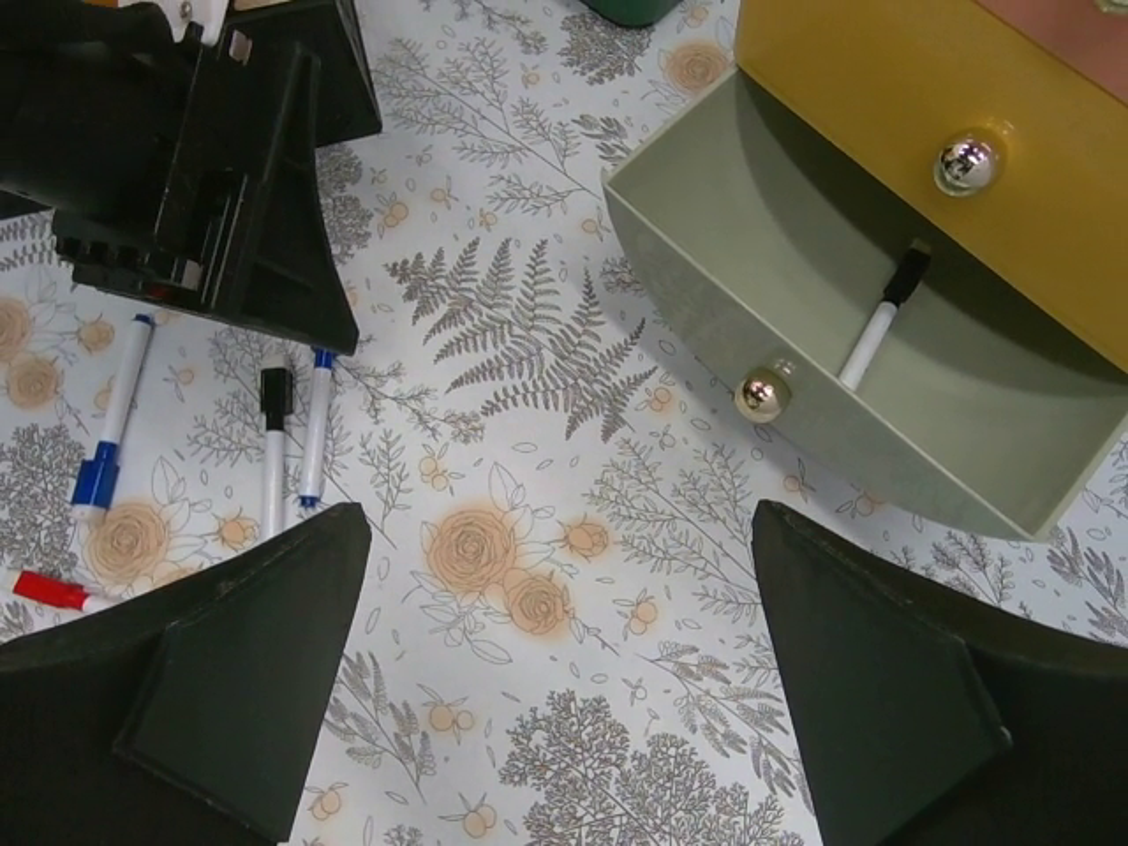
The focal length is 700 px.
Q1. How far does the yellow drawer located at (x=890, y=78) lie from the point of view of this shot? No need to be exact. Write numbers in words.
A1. Twenty-five centimetres.

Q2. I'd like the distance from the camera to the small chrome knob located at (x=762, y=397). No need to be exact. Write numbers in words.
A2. Twenty-nine centimetres.

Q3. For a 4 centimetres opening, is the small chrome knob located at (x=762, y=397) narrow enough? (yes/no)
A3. Yes.

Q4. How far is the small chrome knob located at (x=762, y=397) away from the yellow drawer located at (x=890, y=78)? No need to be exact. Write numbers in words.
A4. Thirteen centimetres.

